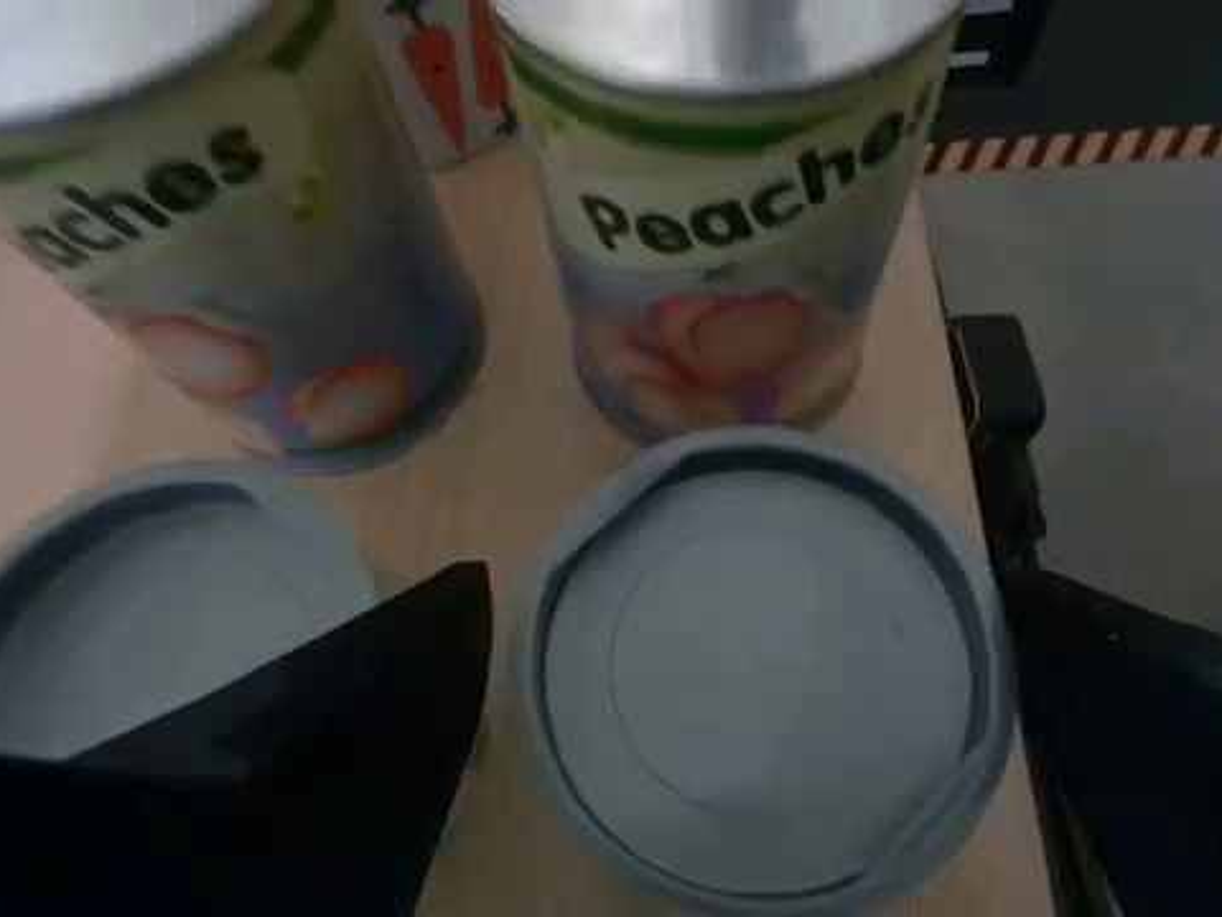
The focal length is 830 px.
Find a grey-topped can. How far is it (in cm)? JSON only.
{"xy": [767, 666], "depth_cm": 10.4}
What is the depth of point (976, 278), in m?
1.370
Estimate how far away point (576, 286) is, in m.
0.145
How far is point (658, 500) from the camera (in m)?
0.113
